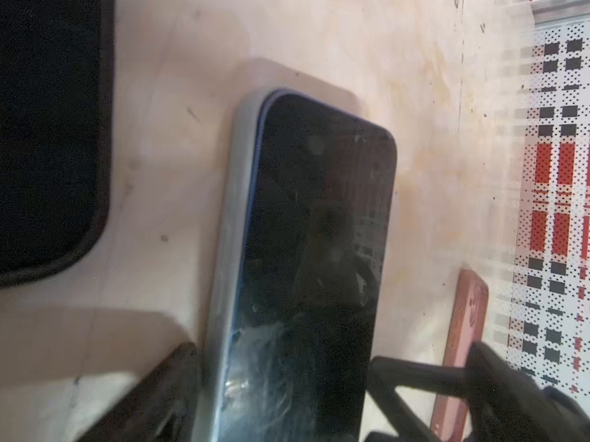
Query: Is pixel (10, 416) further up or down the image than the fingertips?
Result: down
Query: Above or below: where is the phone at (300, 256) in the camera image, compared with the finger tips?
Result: above
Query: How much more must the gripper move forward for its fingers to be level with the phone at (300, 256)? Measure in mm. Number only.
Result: 27
